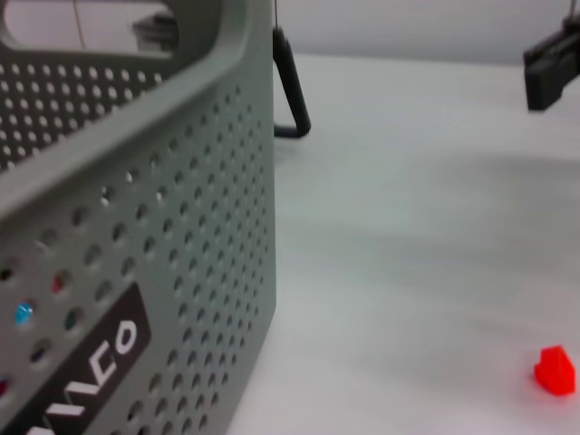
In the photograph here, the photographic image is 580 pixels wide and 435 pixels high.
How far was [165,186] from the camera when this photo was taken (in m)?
0.151

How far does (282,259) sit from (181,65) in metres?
0.133

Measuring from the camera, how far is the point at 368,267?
33.7 centimetres

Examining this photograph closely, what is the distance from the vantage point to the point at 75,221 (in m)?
0.117

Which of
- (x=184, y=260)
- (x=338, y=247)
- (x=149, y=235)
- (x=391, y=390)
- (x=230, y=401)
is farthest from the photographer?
(x=338, y=247)

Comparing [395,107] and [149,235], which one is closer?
[149,235]

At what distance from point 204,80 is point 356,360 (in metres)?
0.170

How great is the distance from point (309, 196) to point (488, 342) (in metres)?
0.181

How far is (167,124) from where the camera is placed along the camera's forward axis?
14.8 cm

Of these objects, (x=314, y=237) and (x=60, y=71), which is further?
(x=314, y=237)

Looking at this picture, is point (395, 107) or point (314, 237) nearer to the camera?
point (314, 237)

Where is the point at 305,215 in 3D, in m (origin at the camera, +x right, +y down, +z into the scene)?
(0.016, -0.005, 0.395)

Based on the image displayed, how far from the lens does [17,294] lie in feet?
0.344

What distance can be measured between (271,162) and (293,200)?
16.7 centimetres

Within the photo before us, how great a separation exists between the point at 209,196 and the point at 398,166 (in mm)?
305

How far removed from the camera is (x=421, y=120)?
1.793 ft

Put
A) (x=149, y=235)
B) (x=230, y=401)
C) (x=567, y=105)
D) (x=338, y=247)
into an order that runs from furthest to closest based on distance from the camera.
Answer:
(x=567, y=105), (x=338, y=247), (x=230, y=401), (x=149, y=235)

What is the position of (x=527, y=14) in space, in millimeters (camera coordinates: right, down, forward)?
(308, -262, 705)

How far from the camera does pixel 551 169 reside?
0.445m

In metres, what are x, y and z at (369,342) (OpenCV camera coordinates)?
(0.043, 0.062, 0.282)

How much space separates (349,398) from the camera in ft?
0.825

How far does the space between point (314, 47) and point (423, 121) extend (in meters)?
0.323

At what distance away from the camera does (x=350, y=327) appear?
0.957 feet
